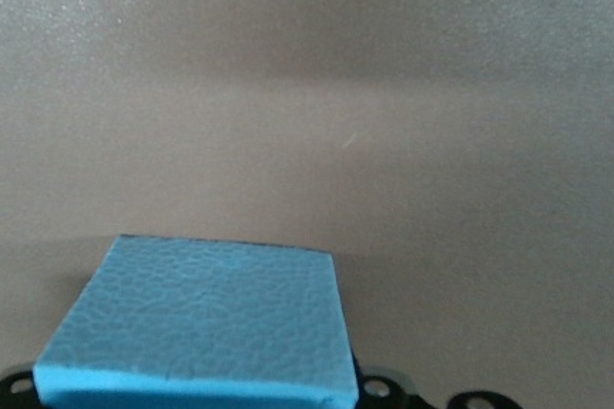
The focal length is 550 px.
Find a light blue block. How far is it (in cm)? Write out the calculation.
Location: (195, 366)
Opposite edges: (39, 360), (351, 360)
Size in pixels = 351 - 39 = 312 px
True size: about 6.0 cm
Depth = focal length * true size / size in pixels = 550 * 6.0 / 312 = 10.6 cm
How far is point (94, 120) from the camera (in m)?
0.142
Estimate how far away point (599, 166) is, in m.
0.141
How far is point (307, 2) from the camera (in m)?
0.133
